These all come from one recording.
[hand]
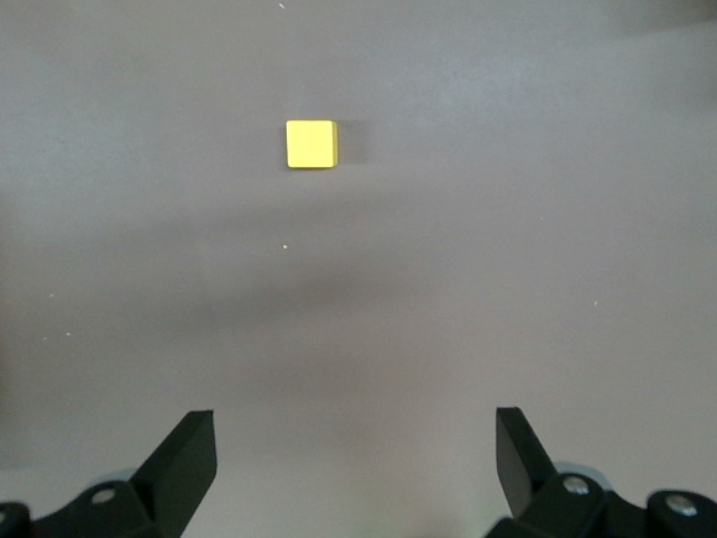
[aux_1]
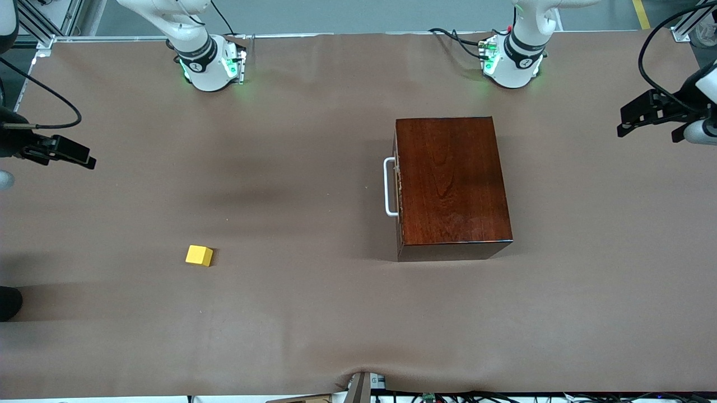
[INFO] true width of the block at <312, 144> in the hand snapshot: 2 inches
